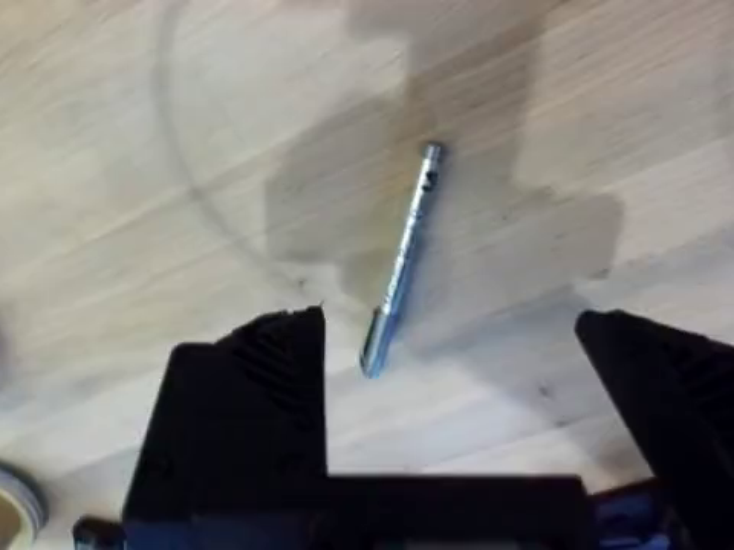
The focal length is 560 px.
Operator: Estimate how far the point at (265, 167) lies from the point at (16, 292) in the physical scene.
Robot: 0.183 m
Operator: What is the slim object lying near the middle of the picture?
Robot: It is a pen with its cap on.
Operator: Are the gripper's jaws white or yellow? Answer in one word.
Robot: Black
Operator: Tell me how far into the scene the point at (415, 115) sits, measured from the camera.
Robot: 0.286 m
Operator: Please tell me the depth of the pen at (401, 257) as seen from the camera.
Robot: 0.308 m
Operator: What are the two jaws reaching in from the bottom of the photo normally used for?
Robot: They are used for grasping and holding objects.
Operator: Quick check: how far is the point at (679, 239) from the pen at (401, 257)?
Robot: 0.145 m
